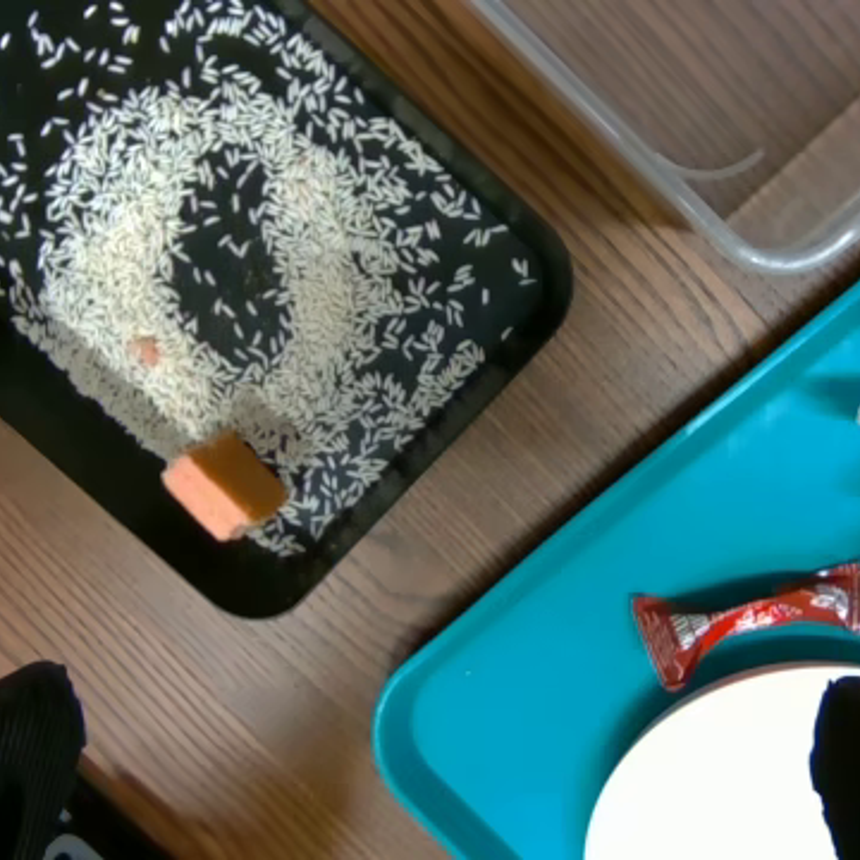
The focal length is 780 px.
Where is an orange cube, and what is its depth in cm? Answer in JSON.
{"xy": [225, 488], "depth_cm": 28.8}
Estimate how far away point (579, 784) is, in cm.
33.7
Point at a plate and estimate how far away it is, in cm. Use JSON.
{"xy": [710, 787], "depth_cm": 32.5}
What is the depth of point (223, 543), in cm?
32.3
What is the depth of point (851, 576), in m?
0.298
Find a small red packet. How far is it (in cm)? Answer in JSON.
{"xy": [820, 598], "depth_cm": 29.7}
